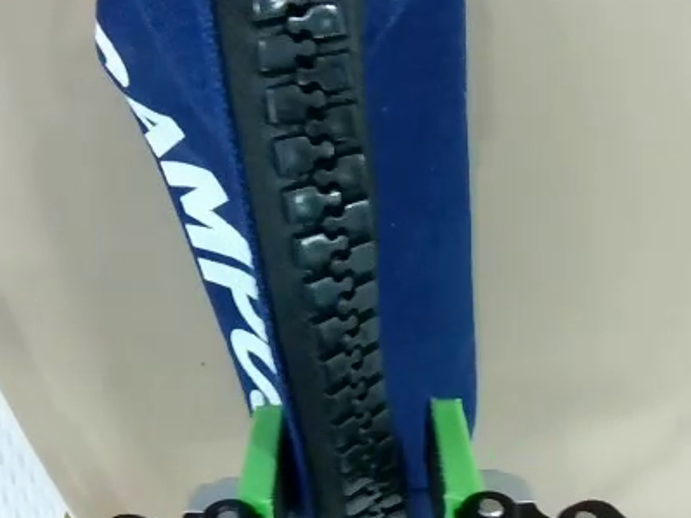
- If I'm looking through this camera, how far away is pixel (343, 461)? Don't use digits.
- twelve centimetres
- If I'm looking through this camera, how far away is pixel (326, 103)? Don't use digits.
- nine centimetres
- Is pixel (492, 80) in excess of 40 centimetres from the lens? Yes or no?
- no
- Is pixel (348, 92) set back farther from the camera than pixel (298, 446)? Yes or no?
- no
- I want to know how far pixel (433, 58) is from the camera. Don't use digits.
- ten centimetres
- So how far is pixel (348, 92) from pixel (343, 461)? Don't use digits.
- seven centimetres
